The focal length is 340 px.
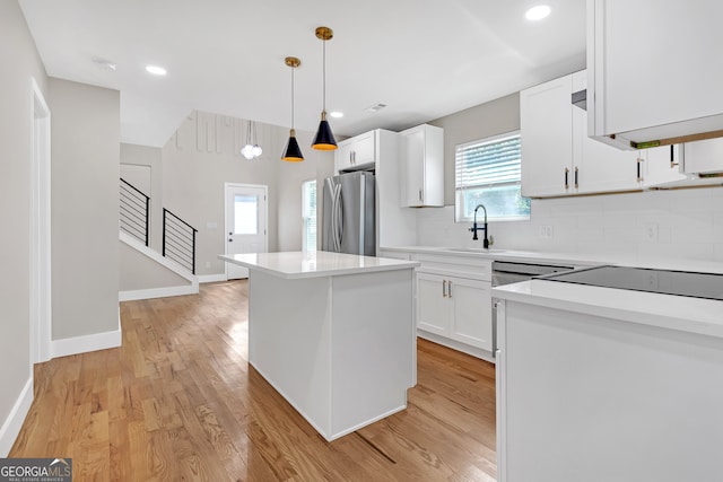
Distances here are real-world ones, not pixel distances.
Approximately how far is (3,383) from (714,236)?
4350 millimetres

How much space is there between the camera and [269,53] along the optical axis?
267 cm

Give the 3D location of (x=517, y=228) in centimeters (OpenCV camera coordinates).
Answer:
(156, -12, 337)

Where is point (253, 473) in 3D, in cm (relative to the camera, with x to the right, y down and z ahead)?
(-51, 111, 161)

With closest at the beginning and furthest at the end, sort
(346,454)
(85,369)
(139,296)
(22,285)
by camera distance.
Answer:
(346,454) < (22,285) < (85,369) < (139,296)

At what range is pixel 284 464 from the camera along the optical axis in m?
1.67

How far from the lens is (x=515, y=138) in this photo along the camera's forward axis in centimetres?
339

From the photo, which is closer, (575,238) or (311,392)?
(311,392)

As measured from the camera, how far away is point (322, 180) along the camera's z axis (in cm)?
525

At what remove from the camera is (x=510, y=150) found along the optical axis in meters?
3.45

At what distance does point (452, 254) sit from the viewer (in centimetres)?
317

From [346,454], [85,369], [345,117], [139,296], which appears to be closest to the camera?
[346,454]

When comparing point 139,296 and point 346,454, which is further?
point 139,296

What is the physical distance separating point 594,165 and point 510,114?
3.67 ft

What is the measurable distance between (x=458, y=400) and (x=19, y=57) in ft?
11.8

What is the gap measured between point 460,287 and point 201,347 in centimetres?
259

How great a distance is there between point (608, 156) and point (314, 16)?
232cm

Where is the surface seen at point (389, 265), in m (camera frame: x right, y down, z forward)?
(0.17, 0.15, 2.06)

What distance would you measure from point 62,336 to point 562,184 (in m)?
4.63

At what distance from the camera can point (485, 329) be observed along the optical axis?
2.93 m

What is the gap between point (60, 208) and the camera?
3.09 metres

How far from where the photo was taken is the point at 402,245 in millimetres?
4301
